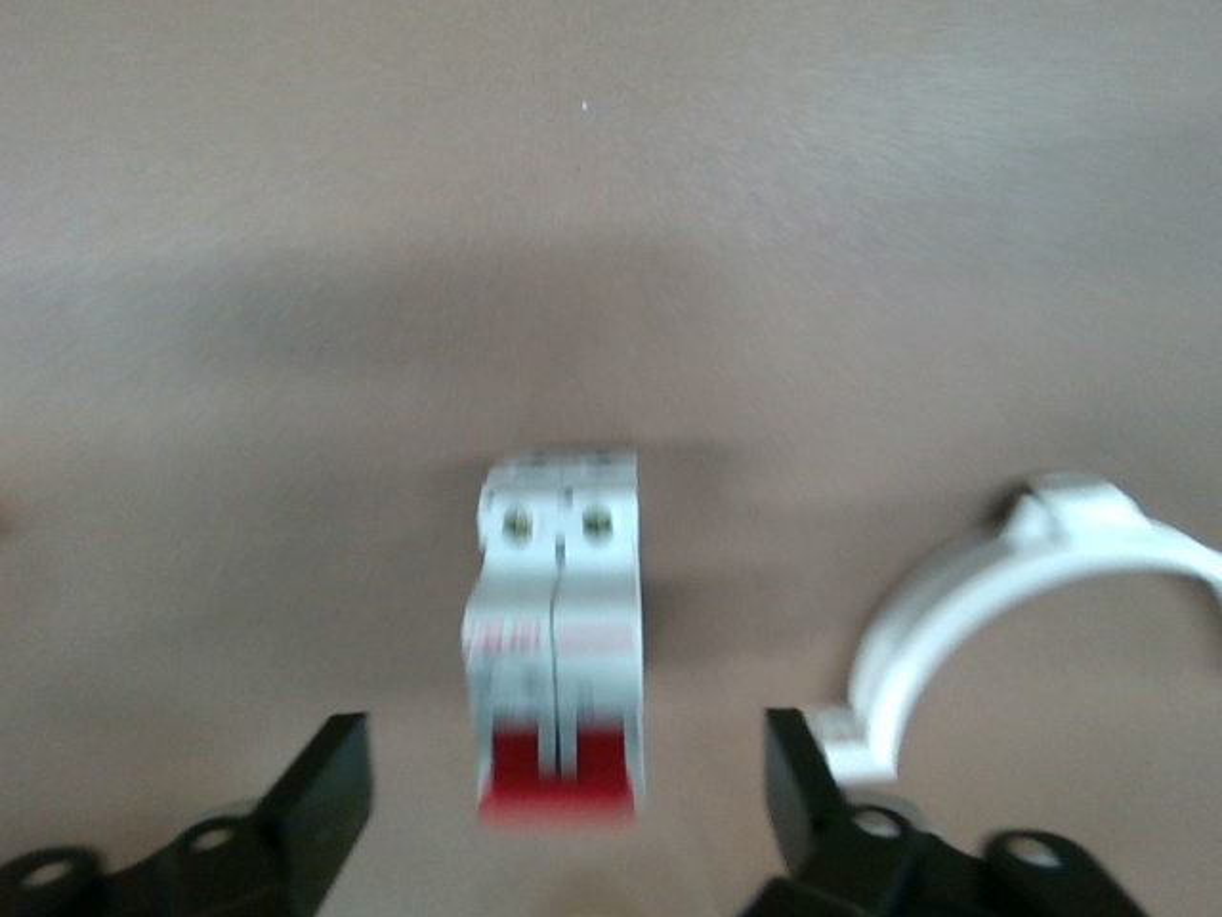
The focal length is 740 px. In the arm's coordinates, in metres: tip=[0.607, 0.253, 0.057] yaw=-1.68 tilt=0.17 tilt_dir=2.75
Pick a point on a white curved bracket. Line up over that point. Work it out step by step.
White curved bracket: pixel (993, 593)
Going straight down, the gripper lands at: (567, 730)
Offset right in the picture: about 0.109 m
Offset up in the picture: about 0.016 m
Picture right, in the arm's axes = (cos(yaw), sin(yaw)) = (cos(-1.68), sin(-1.68)) = (-0.109, -0.994)
Picture up, in the arm's axes = (-sin(yaw), cos(yaw)) = (0.994, -0.109)
Move = offset right * picture right + offset up * picture up = 0.109 * (-0.109, -0.994) + 0.016 * (0.994, -0.109) = (0.004, -0.110) m
Target = tip + move = (0.607, 0.253) + (0.004, -0.110) = (0.611, 0.143) m
Length of the move = sqrt(0.004^2 + (-0.110)^2) = 0.110 m
Lined up before moving (within 0.02 m)? 0.110 >= 0.02, so no
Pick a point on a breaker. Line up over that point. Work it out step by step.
Breaker: pixel (556, 633)
Going straight down, the gripper lands at: (567, 730)
Offset right in the picture: about -0.001 m
Offset up in the picture: about 0.029 m
Picture right, in the arm's axes = (cos(yaw), sin(yaw)) = (cos(-1.68), sin(-1.68)) = (-0.109, -0.994)
Picture up, in the arm's axes = (-sin(yaw), cos(yaw)) = (0.994, -0.109)
Move = offset right * picture right + offset up * picture up = -0.001 * (-0.109, -0.994) + 0.029 * (0.994, -0.109) = (0.029, -0.002) m
Target = tip + move = (0.607, 0.253) + (0.029, -0.002) = (0.636, 0.251) m
Length of the move = sqrt(0.029^2 + (-0.002)^2) = 0.029 m
Lined up before moving (within 0.02 m)? 0.029 >= 0.02, so no
